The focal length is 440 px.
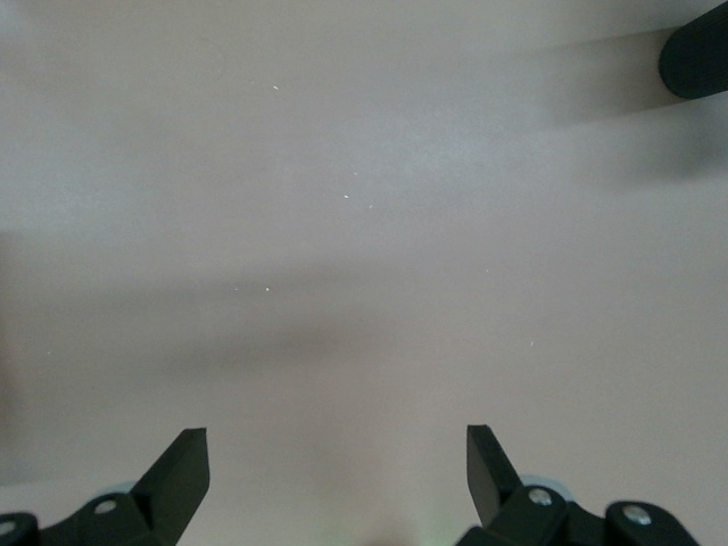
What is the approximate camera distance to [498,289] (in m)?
0.63

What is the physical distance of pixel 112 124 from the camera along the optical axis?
59.7 cm

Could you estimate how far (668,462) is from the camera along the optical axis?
0.67 meters

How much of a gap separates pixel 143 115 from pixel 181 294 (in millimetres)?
251

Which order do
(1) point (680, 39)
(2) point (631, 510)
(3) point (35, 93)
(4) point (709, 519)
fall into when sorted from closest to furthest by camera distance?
(2) point (631, 510)
(1) point (680, 39)
(3) point (35, 93)
(4) point (709, 519)

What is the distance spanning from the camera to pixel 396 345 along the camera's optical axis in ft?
2.11

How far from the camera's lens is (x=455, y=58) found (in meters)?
0.58

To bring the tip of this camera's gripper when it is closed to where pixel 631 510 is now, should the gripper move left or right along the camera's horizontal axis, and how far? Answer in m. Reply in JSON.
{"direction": "right", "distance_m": 0.070}

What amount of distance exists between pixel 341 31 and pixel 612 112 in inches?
14.85

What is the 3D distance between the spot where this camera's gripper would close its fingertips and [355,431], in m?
0.53

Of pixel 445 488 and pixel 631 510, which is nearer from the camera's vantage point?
pixel 631 510

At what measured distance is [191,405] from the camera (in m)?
0.66

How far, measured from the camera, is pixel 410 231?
61.7 centimetres

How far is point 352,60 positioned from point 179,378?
1.691 feet

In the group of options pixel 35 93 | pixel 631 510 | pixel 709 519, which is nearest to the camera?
pixel 631 510

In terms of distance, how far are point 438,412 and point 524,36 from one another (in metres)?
0.54

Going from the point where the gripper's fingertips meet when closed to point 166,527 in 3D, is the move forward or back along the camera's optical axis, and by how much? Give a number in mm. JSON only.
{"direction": "back", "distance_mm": 42}

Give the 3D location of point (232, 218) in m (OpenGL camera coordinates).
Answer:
(-0.188, 0.078, -0.617)

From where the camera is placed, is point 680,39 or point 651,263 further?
point 651,263

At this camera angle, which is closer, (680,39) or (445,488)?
(680,39)

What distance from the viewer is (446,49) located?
57.7cm

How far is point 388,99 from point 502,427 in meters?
0.50

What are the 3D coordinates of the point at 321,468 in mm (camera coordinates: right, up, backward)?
(-70, -299, -677)

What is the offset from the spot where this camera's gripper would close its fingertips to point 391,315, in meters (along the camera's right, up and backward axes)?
(0.047, 0.001, -0.473)

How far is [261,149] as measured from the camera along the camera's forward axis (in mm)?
601

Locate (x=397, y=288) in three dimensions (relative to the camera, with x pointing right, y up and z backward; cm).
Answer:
(4.4, -1.9, -63.0)

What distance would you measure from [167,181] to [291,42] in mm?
253
